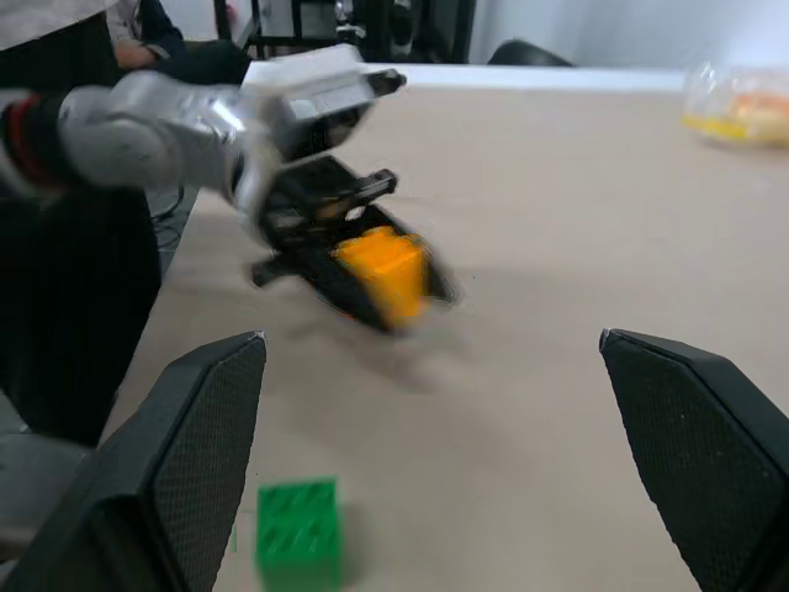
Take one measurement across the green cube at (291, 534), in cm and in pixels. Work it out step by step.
Actual span: about 3.0 cm
Endpoints: (257, 534), (342, 534)
Apparent span = 342 - 257 = 85 px
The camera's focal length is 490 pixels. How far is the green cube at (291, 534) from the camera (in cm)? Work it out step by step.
Depth = focal length * actual span / apparent span = 490 * 3.0 / 85 = 17.3 cm
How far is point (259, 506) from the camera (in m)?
0.18
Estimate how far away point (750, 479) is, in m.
0.06
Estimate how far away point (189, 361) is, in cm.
7.7
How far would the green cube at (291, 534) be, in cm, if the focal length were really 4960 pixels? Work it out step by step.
Depth = focal length * actual span / apparent span = 4960 * 3.0 / 85 = 175.1 cm
